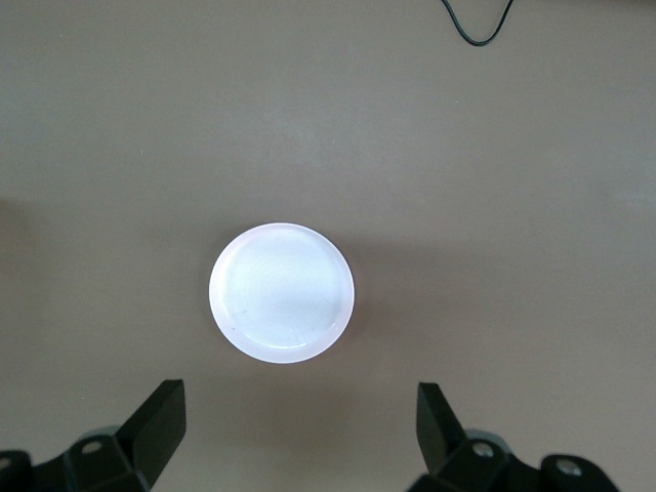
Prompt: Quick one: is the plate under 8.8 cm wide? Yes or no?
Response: no

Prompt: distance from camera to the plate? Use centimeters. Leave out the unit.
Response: 51.9

